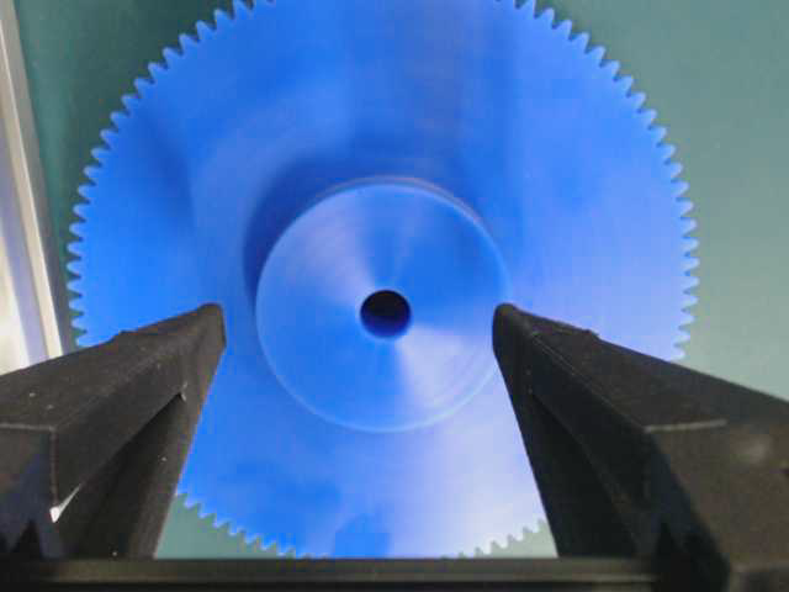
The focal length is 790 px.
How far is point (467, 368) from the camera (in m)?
0.191
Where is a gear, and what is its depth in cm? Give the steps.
Position in the image: (358, 173)
Opposite edges: (78, 278), (692, 278)
Size in pixels = 692 - 78 = 614 px
True size ≈ 15.3 cm
Depth = focal length * true size / size in pixels = 790 * 15.3 / 614 = 19.7 cm
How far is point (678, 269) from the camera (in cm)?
19.5
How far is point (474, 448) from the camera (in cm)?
20.3
